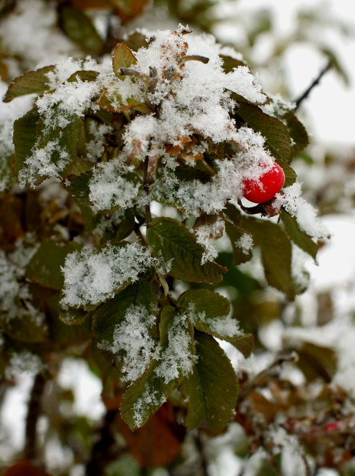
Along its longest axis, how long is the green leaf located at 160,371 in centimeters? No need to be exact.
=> 4 centimeters, roughly.
